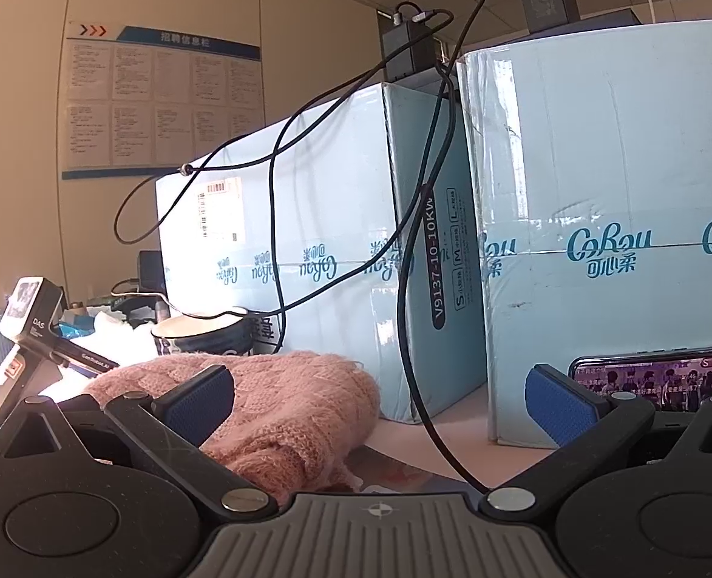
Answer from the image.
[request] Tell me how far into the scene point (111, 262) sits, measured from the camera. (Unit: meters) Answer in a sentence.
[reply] The distance between the lens and point (111, 262) is 1.792 m.
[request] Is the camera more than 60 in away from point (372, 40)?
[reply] yes
